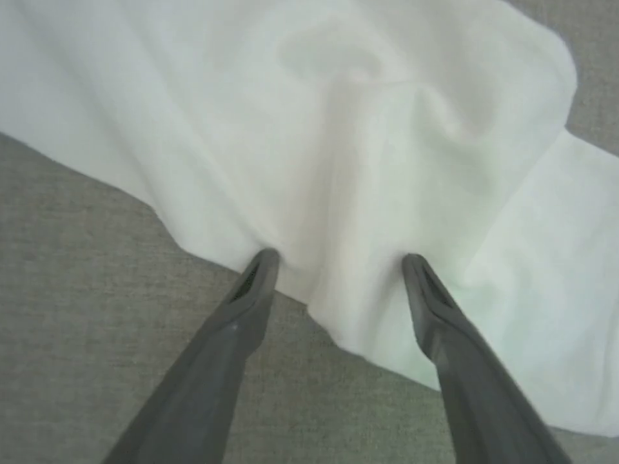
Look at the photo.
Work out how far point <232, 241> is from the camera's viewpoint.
Looks like 0.098 metres.

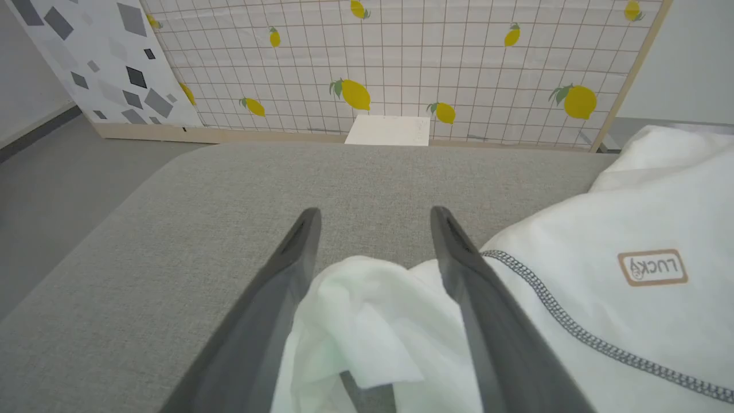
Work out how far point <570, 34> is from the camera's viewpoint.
Looks like 0.613 metres.

